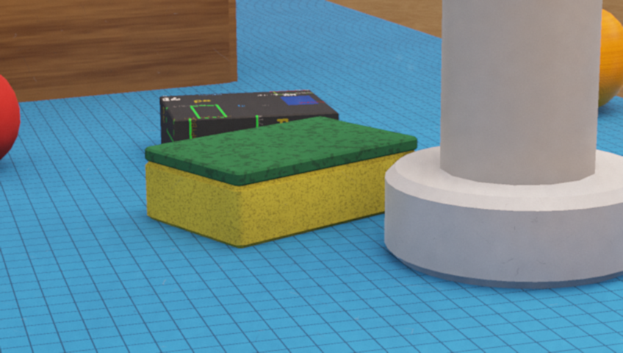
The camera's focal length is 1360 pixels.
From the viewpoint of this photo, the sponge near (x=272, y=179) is 56.5cm away.
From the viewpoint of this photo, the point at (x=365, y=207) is 60.1cm away.
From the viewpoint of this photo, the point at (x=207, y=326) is 46.9cm away.
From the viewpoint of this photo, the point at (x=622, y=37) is 81.7cm away.
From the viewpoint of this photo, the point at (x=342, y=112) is 84.7cm away.
